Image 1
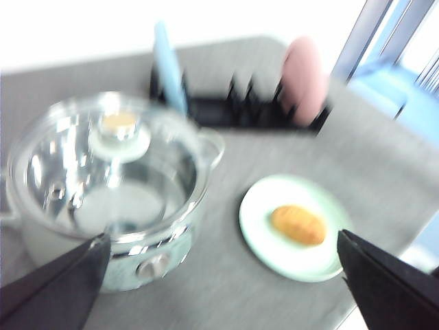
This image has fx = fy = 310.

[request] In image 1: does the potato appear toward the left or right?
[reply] Right.
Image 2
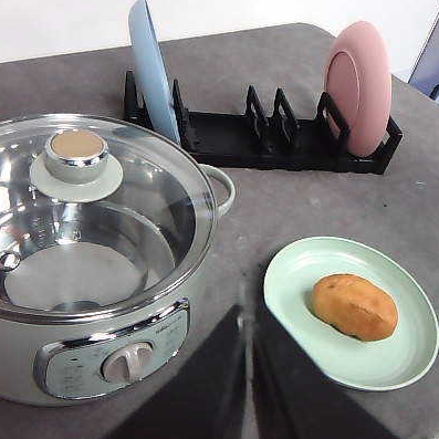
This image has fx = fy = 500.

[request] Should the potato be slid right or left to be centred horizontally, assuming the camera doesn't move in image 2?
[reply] Left.
